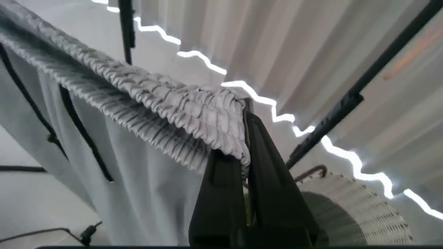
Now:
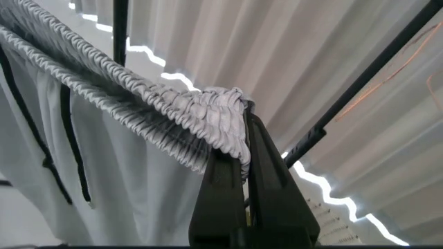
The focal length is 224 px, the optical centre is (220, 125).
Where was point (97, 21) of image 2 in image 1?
[108, 4]
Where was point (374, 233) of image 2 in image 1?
[413, 208]
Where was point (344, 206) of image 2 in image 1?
[378, 182]
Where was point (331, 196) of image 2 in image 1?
[362, 171]
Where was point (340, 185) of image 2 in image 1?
[373, 160]
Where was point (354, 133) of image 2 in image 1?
[390, 101]
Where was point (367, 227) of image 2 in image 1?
[405, 203]
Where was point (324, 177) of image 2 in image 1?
[355, 151]
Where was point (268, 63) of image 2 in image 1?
[290, 31]
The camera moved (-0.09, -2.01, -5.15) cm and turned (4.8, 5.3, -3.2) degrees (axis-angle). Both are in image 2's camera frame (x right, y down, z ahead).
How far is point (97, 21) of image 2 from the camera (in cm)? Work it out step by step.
Match in image 1: (108, 4)
Lens distortion: small
Without the rotation = (108, 4) rotated by (-4.8, -5.3, 3.2) degrees = (93, 15)
Shift in y = 15 - 21 = -6 px, too small to triangulate
Depth by eye ≈ 175.8 cm
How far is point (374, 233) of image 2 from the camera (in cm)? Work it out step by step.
Match in image 1: (413, 208)
Lens distortion: small
Without the rotation = (413, 208) rotated by (-4.8, -5.3, 3.2) degrees = (380, 233)
Shift in x = 380 - 374 = 6 px, too small to triangulate
Depth by eye ≈ 133.1 cm
